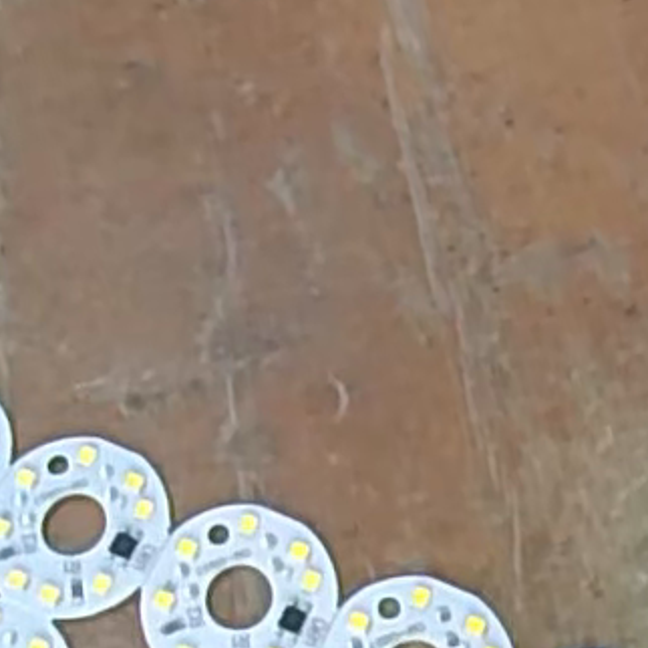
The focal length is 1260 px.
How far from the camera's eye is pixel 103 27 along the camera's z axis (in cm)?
26.9

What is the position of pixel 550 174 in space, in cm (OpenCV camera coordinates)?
(4.4, -2.9, 24.3)

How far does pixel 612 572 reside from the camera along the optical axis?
0.20 m

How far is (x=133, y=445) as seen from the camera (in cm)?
21.9

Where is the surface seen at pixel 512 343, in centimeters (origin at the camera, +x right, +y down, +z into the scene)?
(3.4, 0.3, 22.5)

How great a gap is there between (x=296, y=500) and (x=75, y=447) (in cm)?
3.9

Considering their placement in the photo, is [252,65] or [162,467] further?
[252,65]

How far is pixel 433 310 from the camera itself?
9.02 inches

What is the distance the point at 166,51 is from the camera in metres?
0.27

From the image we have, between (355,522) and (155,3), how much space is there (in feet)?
0.41

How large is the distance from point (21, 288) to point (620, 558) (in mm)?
118

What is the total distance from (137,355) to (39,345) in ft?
0.06

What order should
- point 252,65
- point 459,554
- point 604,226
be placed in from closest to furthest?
point 459,554
point 604,226
point 252,65

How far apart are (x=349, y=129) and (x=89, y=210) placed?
0.05 m

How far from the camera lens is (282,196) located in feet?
0.80

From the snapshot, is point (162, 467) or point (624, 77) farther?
point (624, 77)

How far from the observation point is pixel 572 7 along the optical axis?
0.863ft

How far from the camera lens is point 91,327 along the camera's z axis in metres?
0.23

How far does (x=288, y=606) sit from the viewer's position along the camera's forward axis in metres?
0.20

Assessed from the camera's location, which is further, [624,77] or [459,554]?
[624,77]

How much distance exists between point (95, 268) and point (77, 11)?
0.07 m

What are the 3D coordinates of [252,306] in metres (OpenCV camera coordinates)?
(-0.013, -0.003, 0.231)

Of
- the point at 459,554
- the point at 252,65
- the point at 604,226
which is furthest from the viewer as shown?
the point at 252,65
